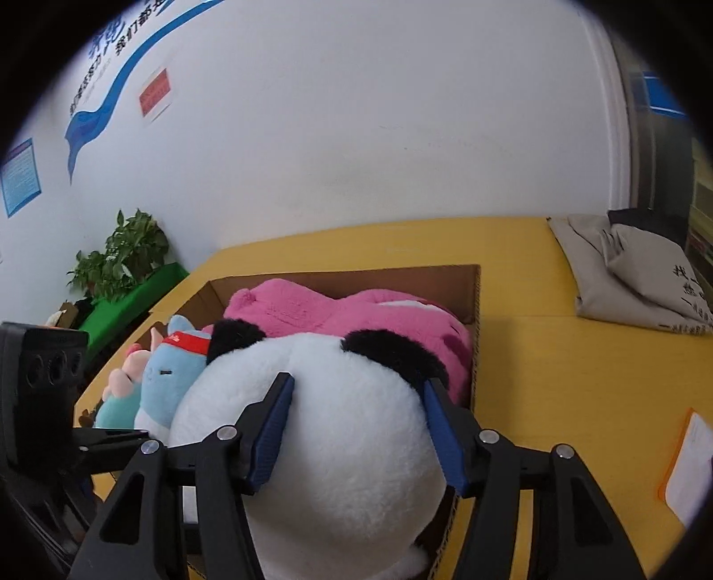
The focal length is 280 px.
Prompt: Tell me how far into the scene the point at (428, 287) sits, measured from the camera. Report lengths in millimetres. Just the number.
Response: 305

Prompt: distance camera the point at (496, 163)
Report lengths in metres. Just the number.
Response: 0.521

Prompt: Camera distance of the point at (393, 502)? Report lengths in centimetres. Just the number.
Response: 8.0

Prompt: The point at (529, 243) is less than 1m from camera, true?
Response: yes

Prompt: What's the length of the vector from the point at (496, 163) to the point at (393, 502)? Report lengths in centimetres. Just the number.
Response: 68.2

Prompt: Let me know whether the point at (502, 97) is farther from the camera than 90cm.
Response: no

